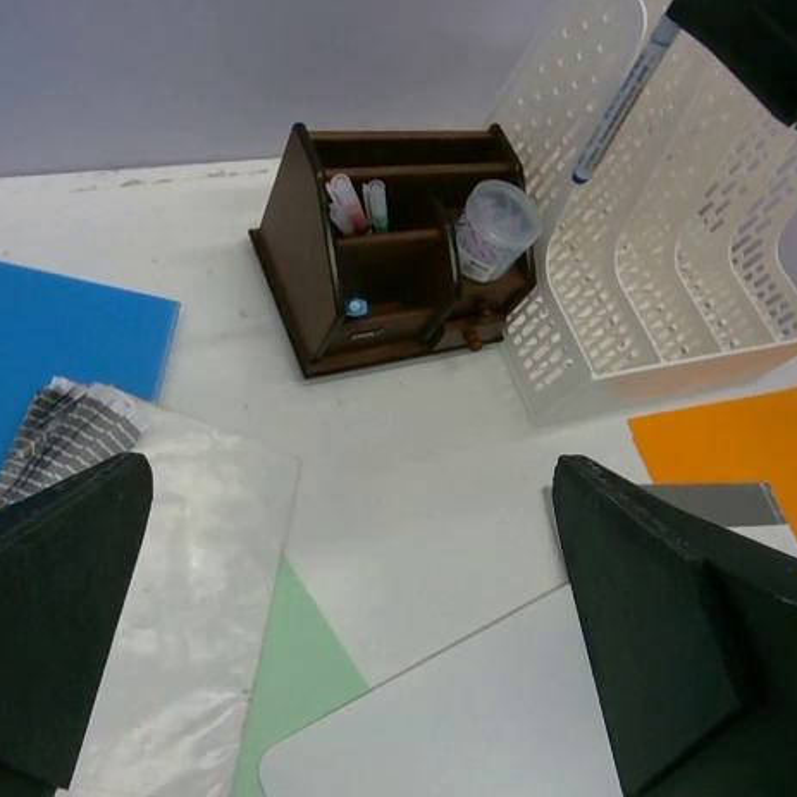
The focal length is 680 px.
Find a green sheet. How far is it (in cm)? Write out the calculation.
Pixel: (308, 677)
Endpoints: (257, 677), (355, 698)
Apparent size = sqrt((355 - 257)^2 + (698 - 677)^2) = 100 px
True size: about 6.5 cm
Depth = focal length * true size / apparent size = 680 * 6.5 / 100 = 44.2 cm
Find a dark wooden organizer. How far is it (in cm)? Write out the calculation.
Pixel: (427, 310)
Endpoints: (376, 132), (408, 359)
Apparent size = sqrt((408 - 376)^2 + (359 - 132)^2) = 229 px
True size: about 17.8 cm
Depth = focal length * true size / apparent size = 680 * 17.8 / 229 = 52.9 cm
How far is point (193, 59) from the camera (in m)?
0.51
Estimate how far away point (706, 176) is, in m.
0.59
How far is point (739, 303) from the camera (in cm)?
66.3
